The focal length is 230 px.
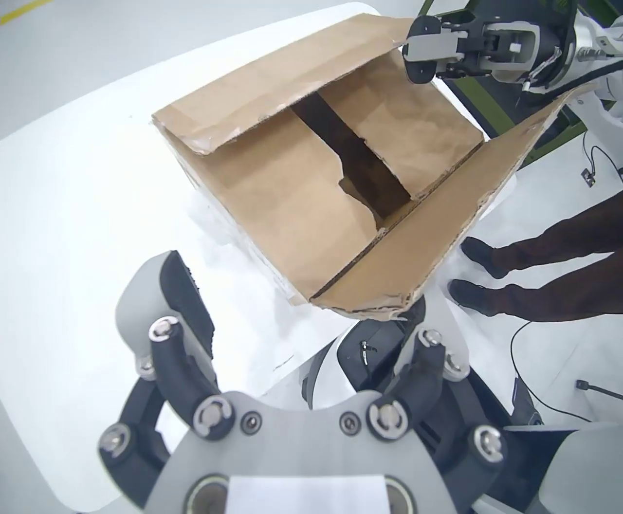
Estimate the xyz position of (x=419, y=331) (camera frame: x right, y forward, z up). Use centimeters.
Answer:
(4.6, 9.1, -2.8)

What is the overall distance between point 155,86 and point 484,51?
0.51m

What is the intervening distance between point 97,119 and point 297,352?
1.718ft

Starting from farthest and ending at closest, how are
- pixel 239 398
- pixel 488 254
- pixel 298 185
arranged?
1. pixel 488 254
2. pixel 298 185
3. pixel 239 398

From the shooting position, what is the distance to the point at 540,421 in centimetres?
64.4

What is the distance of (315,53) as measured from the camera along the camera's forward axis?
0.796 feet

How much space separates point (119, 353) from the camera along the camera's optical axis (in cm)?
31.6

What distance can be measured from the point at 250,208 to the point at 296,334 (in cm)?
22.0

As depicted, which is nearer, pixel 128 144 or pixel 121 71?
pixel 128 144

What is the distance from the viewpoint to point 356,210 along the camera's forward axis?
233mm

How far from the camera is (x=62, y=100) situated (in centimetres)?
56.9

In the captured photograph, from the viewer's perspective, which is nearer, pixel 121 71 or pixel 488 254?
pixel 121 71

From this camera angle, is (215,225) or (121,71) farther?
(121,71)

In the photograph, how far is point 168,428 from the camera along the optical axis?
307mm

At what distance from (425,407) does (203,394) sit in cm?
6.3

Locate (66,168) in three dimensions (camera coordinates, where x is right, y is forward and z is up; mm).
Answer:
(-390, 355, 152)

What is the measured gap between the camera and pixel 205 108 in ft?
0.70

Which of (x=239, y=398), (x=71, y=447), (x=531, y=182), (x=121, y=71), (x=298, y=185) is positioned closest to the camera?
(x=239, y=398)

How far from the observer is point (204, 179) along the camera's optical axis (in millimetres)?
216

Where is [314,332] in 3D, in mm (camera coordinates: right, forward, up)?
(17, 364, -111)

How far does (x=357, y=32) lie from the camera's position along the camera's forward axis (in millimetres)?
261

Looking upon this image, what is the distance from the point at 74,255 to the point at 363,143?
452 millimetres

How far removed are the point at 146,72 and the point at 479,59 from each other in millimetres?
537
